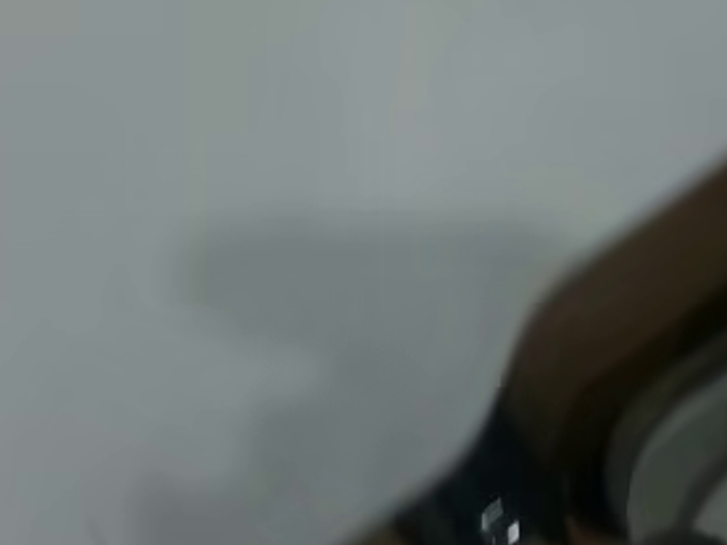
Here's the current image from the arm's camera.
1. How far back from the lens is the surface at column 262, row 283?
~42.2 cm.
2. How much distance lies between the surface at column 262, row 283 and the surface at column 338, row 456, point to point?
~5.0 cm.
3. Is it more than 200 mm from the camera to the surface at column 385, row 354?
Yes.
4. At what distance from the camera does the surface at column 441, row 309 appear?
~42.3 cm.
